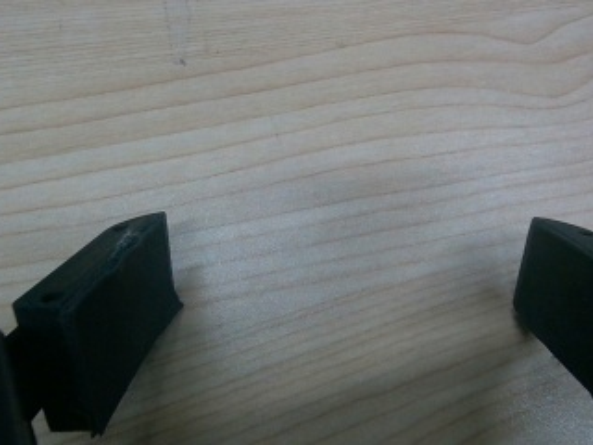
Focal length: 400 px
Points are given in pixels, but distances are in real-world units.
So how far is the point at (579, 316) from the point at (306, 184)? 7.1 centimeters
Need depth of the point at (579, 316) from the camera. 7.1 centimeters
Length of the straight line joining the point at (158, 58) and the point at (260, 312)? 9.4 centimeters
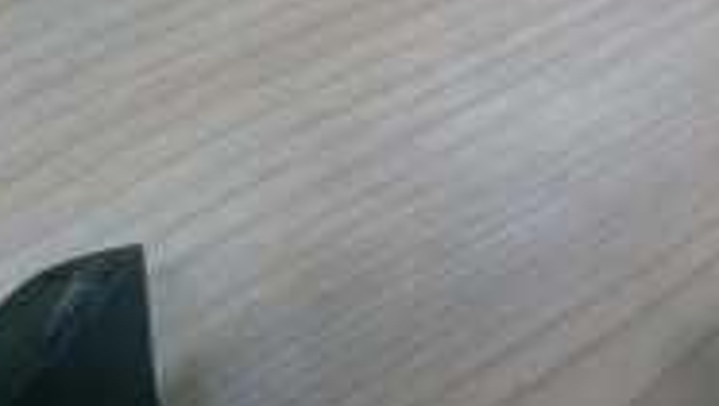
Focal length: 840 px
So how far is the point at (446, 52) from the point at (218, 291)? 5.2 centimeters
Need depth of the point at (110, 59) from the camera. 13.1 centimeters
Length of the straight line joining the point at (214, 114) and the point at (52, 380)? 6.2 centimeters
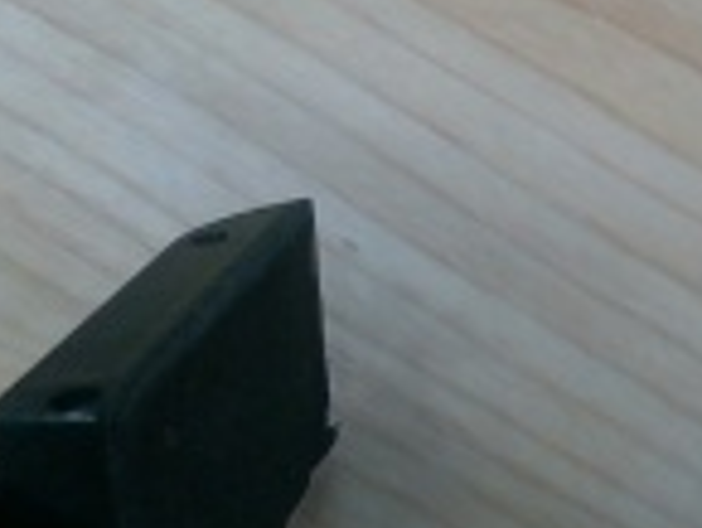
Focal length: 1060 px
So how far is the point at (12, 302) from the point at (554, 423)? 5.6 centimeters
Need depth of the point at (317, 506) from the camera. 10.8 centimeters
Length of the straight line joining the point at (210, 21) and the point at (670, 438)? 7.3 centimeters
